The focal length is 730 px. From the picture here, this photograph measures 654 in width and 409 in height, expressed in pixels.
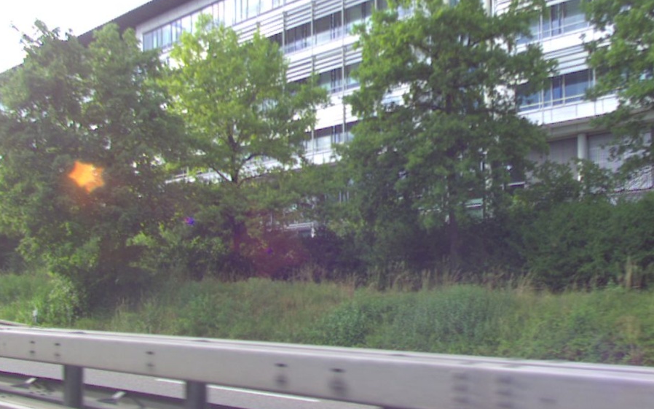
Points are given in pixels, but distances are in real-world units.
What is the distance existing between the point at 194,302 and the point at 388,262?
767 cm

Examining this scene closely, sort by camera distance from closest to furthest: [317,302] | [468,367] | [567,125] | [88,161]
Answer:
1. [468,367]
2. [317,302]
3. [88,161]
4. [567,125]

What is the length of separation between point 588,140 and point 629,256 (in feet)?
51.4

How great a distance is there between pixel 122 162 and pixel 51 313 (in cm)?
698

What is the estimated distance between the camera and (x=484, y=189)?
23.5 m

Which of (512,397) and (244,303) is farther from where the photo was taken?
(244,303)

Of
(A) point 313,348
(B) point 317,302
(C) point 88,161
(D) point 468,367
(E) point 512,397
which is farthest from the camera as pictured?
(C) point 88,161

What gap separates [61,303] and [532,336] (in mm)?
21856

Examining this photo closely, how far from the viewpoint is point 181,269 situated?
36256mm

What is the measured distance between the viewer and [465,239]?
1050 inches

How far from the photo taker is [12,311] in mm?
34605

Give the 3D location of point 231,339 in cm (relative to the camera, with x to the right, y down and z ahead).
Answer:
(-296, 405, 2231)

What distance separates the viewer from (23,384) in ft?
39.2

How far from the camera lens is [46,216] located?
90.0 ft

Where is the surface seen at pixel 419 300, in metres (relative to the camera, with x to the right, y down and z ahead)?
(2.53, 2.56, 19.61)

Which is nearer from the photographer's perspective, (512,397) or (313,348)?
(512,397)

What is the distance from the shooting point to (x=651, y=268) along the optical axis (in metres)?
21.0

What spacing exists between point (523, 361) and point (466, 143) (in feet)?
32.9

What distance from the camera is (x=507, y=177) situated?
78.3 feet

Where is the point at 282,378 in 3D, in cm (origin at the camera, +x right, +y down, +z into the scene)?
(-83, 321, 1362)

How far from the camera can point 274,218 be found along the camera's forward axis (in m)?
38.2

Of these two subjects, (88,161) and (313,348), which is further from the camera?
(88,161)

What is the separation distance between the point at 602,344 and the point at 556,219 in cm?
953
